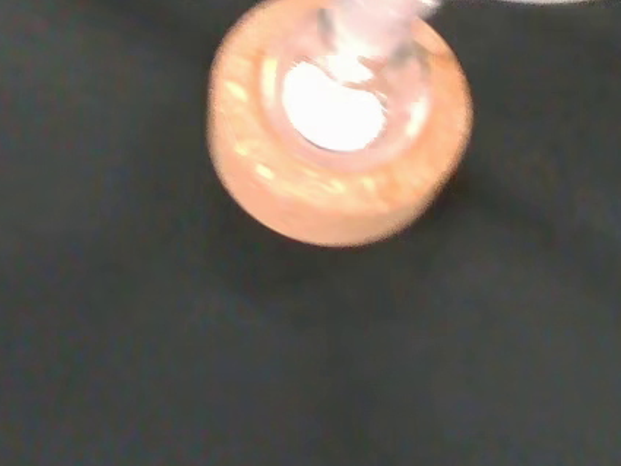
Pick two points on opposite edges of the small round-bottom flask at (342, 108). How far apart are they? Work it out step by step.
Real size: about 8.2 cm
Opposite edges: (225, 187), (444, 41)
Apparent size = sqrt((444 - 225)^2 + (187 - 41)^2) = 263 px
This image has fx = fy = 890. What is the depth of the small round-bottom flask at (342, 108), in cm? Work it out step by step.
Distance from the camera = focal length * real size / apparent size = 890 * 8.2 / 263 = 27.7 cm
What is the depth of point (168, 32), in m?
0.295
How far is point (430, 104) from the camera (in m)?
0.269
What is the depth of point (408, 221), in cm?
28.7
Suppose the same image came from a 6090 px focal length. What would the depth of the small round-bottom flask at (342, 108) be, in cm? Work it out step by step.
Distance from the camera = focal length * real size / apparent size = 6090 * 8.2 / 263 = 189.9 cm
